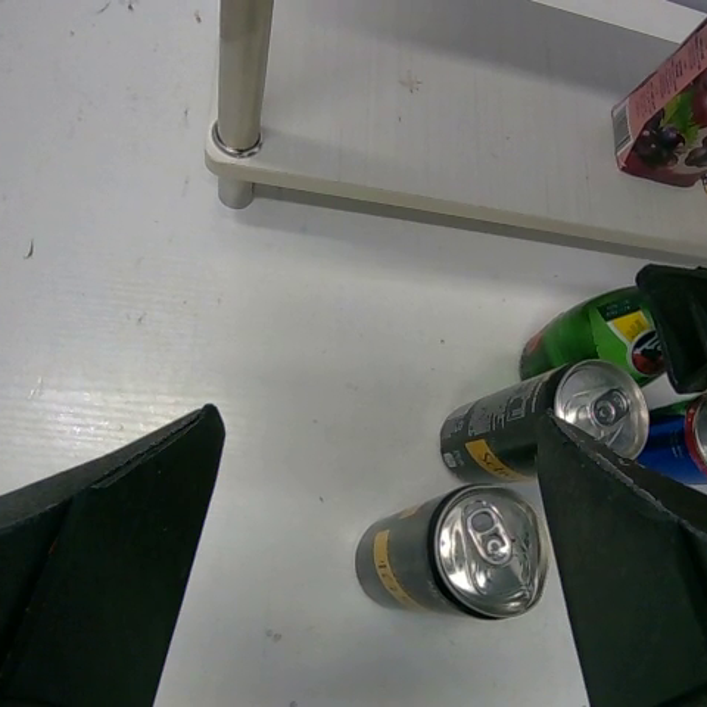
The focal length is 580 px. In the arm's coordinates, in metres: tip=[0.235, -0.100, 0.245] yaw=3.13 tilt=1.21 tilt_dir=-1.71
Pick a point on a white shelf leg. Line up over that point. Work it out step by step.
White shelf leg: pixel (242, 89)
Going straight down, the gripper lands at: (275, 492)
Error right in the picture ≈ -0.046 m
Error up in the picture ≈ 0.195 m
Picture right, in the arm's axes = (cos(yaw), sin(yaw)) = (cos(3.13), sin(3.13)) = (-1.000, 0.012)
Picture up, in the arm's axes = (-sin(yaw), cos(yaw)) = (-0.012, -1.000)
Move = error right · picture right + error up · picture up = -0.046 · (-1.000, 0.012) + 0.195 · (-0.012, -1.000) = (0.044, -0.196) m
New position = tip + move = (0.235, -0.100) + (0.044, -0.196) = (0.279, -0.296) m
Distance to move = √(0.044² + (-0.196)²) = 0.201 m
Lined up to begin with (within 0.02 m)? 0.201 ≥ 0.02, so no
